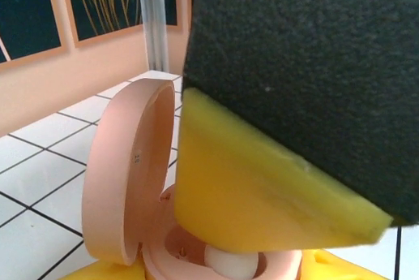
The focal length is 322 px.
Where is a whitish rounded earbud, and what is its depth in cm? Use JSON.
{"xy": [229, 262], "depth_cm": 6.8}
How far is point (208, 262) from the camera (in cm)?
7.0
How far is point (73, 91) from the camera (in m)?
0.663
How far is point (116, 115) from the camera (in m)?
0.062
